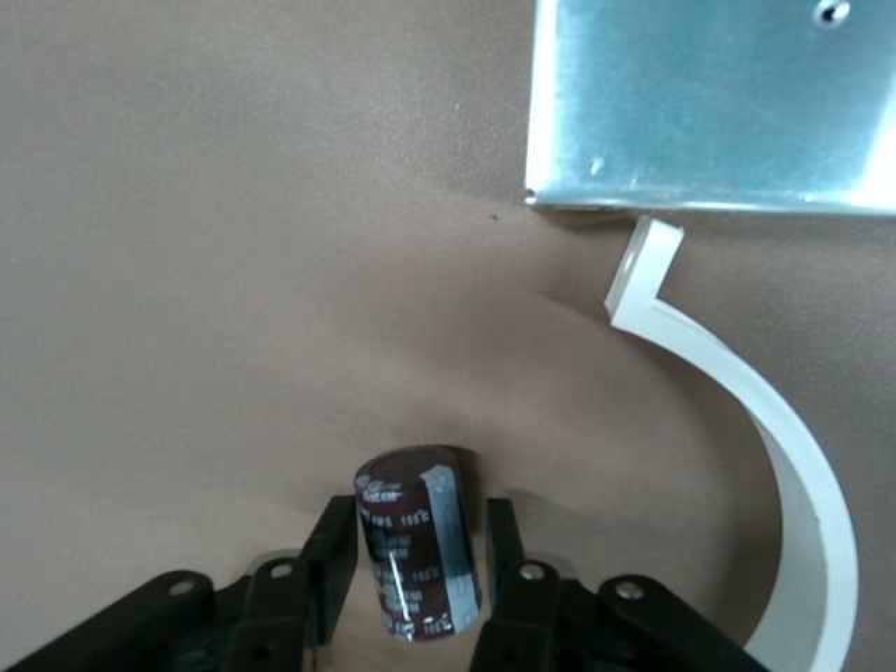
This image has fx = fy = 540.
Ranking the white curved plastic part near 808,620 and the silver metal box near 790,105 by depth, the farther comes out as the white curved plastic part.
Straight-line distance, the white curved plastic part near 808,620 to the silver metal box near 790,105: 12.6 cm.
